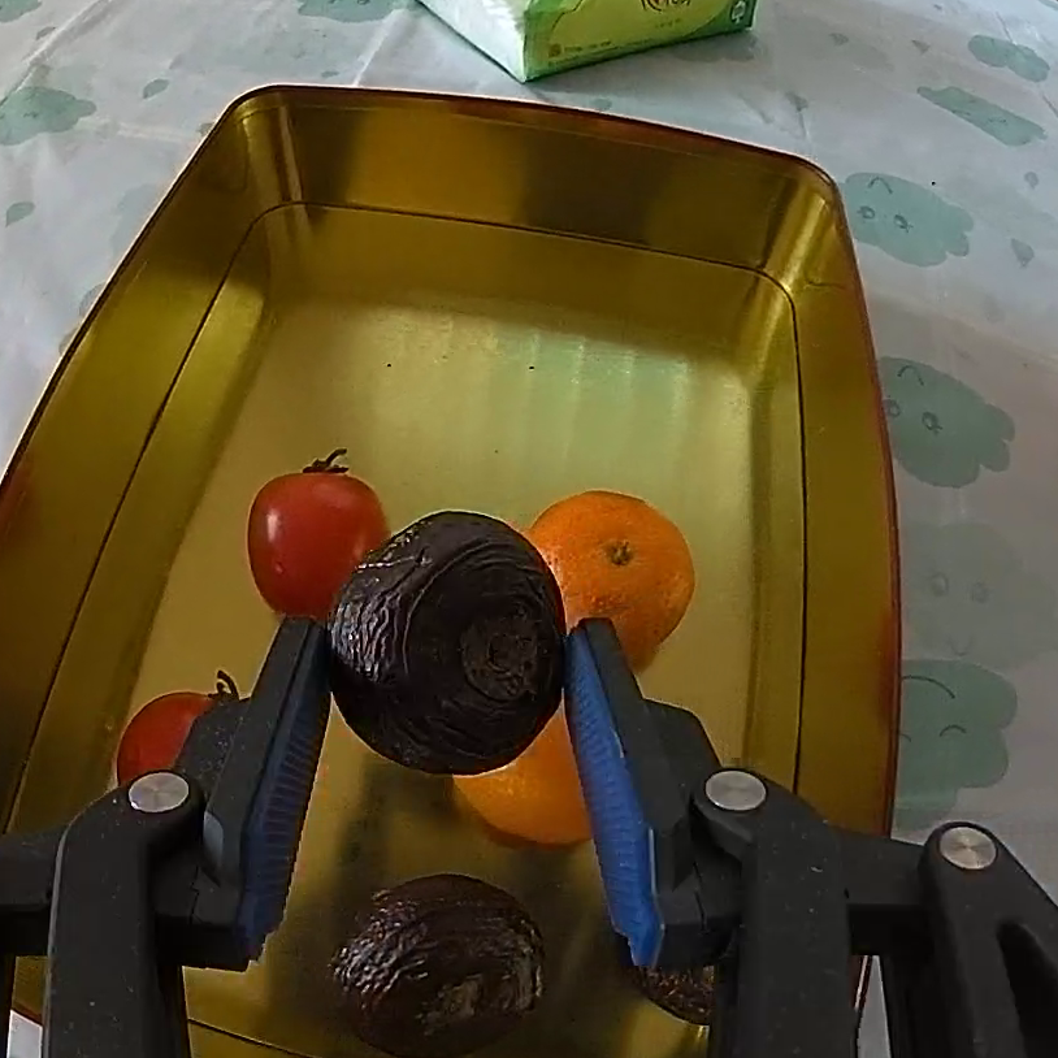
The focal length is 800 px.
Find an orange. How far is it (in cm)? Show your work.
Location: (616, 558)
Edges: (538, 517), (683, 613)
Size in pixels = √((683 - 538)² + (613 - 517)²) = 174 px
Actual size ≈ 3.7 cm
Distance from the camera = focal length · actual size / size in pixels = 800 · 3.7 / 174 = 17.0 cm
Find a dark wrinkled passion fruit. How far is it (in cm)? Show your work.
Location: (450, 621)
Edges: (447, 512), (447, 772)
Size in pixels = 772 - 512 = 260 px
Actual size ≈ 4.0 cm
Distance from the camera = focal length · actual size / size in pixels = 800 · 4.0 / 260 = 12.3 cm
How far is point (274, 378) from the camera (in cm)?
22.0
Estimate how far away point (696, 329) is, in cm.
22.9
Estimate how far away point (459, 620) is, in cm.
11.3
